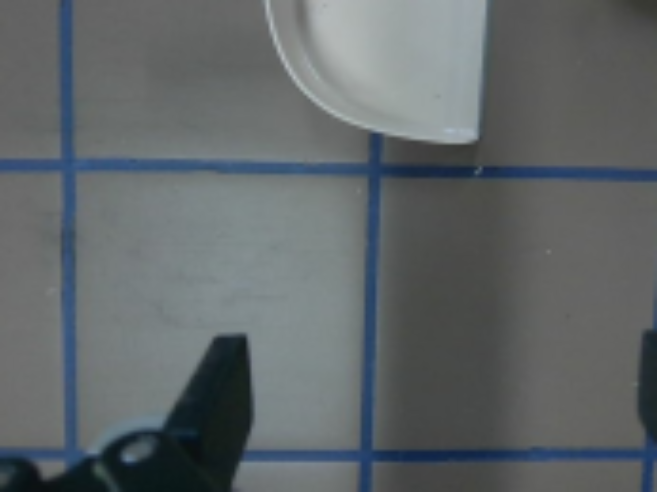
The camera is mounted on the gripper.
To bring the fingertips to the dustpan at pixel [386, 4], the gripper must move 3 cm left, 10 cm up and 37 cm forward.
